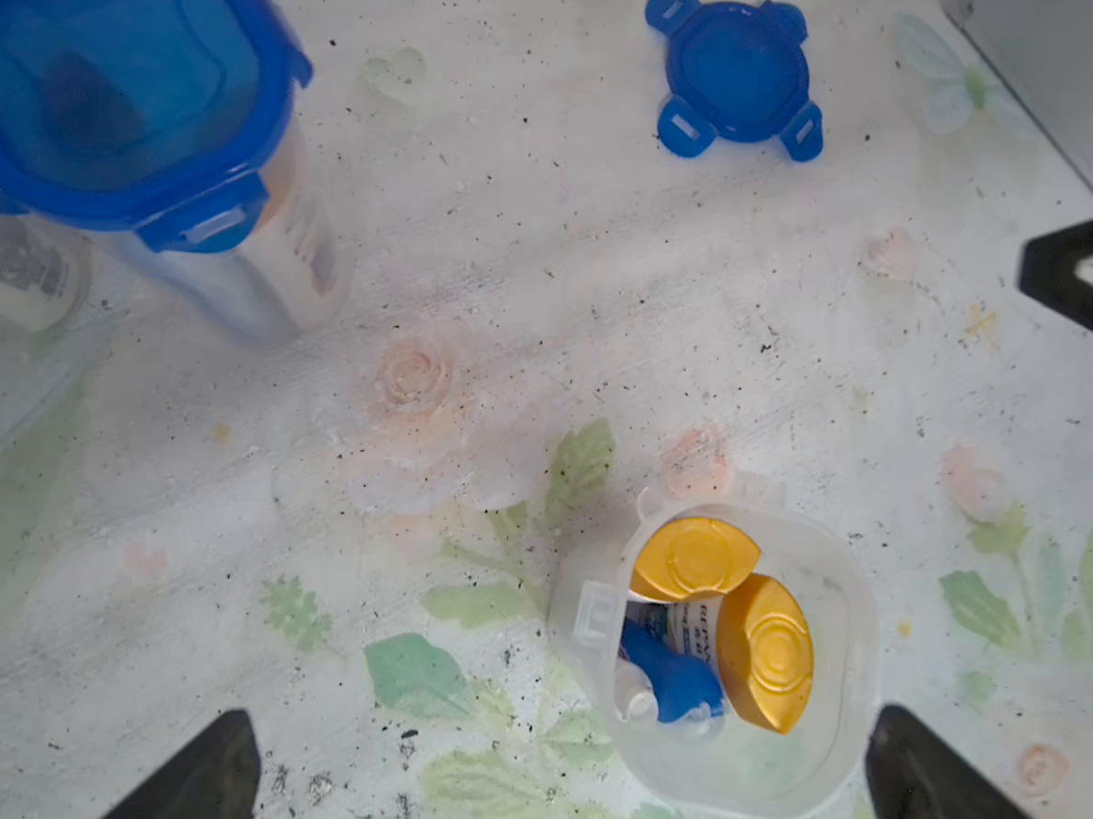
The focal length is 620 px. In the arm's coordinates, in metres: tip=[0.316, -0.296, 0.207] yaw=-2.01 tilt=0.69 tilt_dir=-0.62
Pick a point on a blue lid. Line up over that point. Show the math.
Blue lid: at (118, 64)
Spot straight below the gripper: (508, 608)
Gap right in the image ≈ -0.111 m
Gap up in the image ≈ 0.145 m
Image right, in the arm's axes = (cos(yaw), sin(yaw)) = (cos(-2.01), sin(-2.01)) = (-0.425, -0.905)
Image up, in the arm's axes = (-sin(yaw), cos(yaw)) = (0.905, -0.425)
Move = gap right * image right + gap up * image up = -0.111 * (-0.425, -0.905) + 0.145 * (0.905, -0.425) = (0.178, 0.039) m
New position = tip + move = (0.316, -0.296) + (0.178, 0.039) = (0.494, -0.257) m
Length of the move = sqrt(0.178^2 + 0.039^2) = 0.182 m
Lined up before moving (within 0.02 m)? 0.182 >= 0.02, so no
